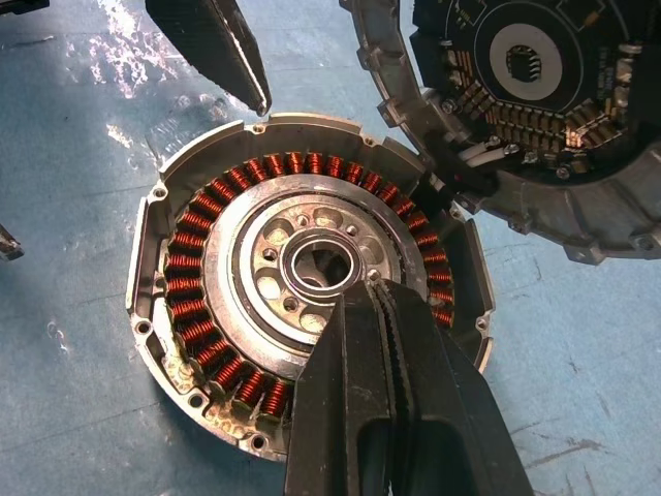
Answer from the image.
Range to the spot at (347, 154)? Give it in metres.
It's about 0.127 m away.
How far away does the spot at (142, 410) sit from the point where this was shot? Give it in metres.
I'd estimate 0.106 m.
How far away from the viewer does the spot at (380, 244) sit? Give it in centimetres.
Maybe 11.6 cm.
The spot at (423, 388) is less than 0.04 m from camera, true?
No
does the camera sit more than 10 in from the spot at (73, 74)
No
